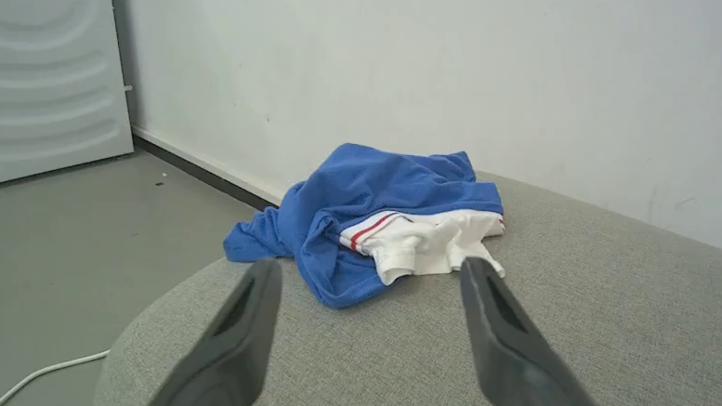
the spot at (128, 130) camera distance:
1.43 m
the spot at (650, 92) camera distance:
0.59 m
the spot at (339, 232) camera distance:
0.37 m
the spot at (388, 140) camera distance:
0.89 m
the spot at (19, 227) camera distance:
1.12 m
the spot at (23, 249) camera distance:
1.03 m
